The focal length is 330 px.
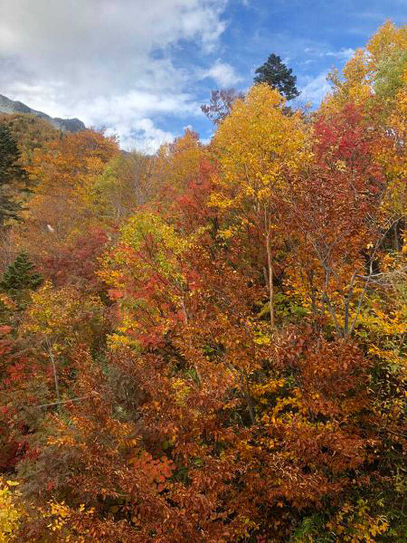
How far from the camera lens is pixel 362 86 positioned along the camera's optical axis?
86.8 ft

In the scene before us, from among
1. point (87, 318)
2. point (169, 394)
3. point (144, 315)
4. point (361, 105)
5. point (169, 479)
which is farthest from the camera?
point (361, 105)

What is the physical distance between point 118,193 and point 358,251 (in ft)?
86.1

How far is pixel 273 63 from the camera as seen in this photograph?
43.3m

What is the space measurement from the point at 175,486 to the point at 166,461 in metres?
1.14

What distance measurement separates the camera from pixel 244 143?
13.2 metres

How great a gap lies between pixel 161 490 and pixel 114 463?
1.25 m

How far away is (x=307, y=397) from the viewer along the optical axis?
22.9 ft

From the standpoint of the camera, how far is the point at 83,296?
1895 cm

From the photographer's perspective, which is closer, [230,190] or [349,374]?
[349,374]

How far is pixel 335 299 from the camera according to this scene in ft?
28.6

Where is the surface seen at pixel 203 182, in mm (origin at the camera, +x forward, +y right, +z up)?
(18562, -14, 4936)

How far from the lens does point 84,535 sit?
20.8ft

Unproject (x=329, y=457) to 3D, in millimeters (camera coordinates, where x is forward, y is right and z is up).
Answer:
(6898, 2605, -3836)

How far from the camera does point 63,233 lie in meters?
25.7

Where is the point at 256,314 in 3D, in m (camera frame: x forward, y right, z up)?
(12.89, 2.05, -1.66)

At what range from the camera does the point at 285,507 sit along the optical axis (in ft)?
28.4

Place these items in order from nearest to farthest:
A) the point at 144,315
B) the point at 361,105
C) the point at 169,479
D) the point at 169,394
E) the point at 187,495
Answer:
1. the point at 187,495
2. the point at 169,394
3. the point at 169,479
4. the point at 144,315
5. the point at 361,105

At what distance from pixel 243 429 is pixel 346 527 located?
339 cm

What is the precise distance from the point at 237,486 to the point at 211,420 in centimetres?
211

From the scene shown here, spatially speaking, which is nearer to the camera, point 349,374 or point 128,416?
point 349,374

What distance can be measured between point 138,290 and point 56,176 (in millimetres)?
32089

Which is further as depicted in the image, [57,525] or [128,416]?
[128,416]
